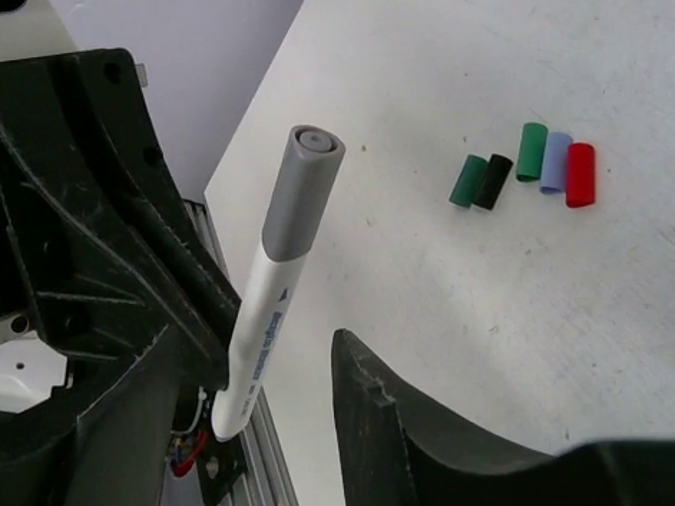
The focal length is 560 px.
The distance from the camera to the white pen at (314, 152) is 11.3 cm.
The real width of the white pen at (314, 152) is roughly 1.1 cm.
